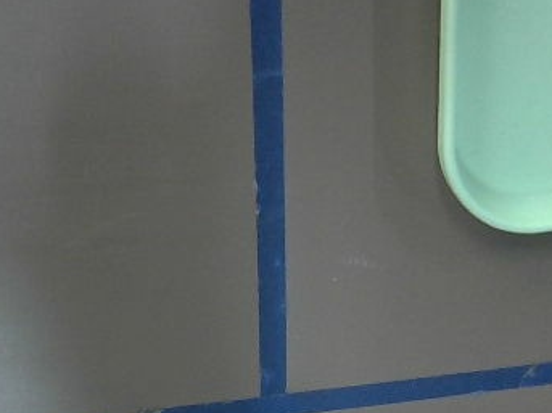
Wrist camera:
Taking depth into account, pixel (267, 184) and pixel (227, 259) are three centimetres apart.
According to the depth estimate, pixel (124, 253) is twenty-five centimetres from the camera.
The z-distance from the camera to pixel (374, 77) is twenty-five centimetres.
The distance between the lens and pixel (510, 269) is twenty-eight centimetres.
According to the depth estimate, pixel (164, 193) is twenty-five centimetres from the camera.
